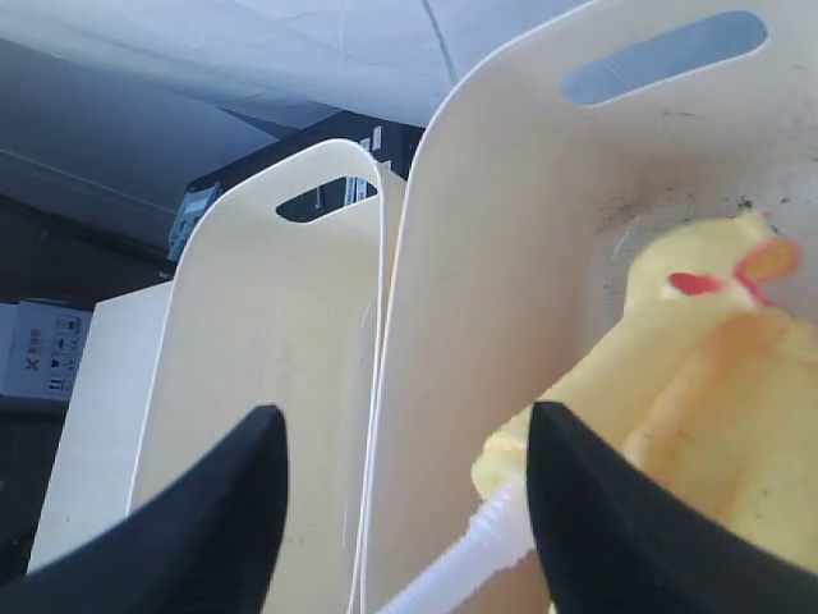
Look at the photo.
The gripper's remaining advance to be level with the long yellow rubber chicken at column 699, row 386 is 8.6 cm.
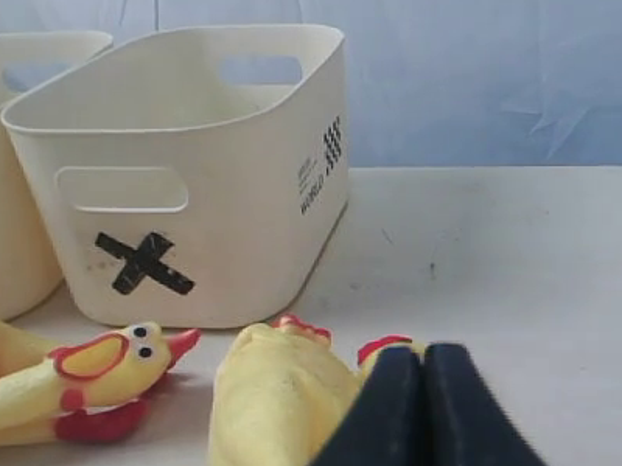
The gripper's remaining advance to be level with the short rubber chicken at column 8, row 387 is 23.2 cm.
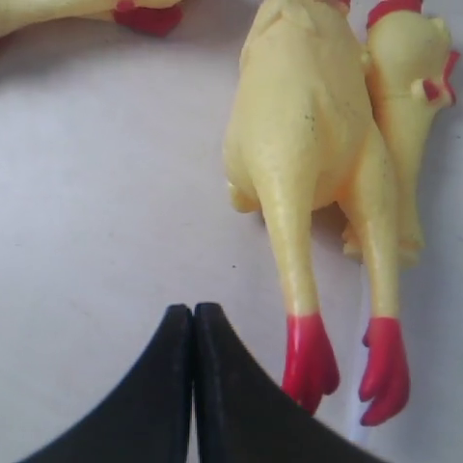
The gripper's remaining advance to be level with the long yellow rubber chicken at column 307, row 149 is 10.4 cm.
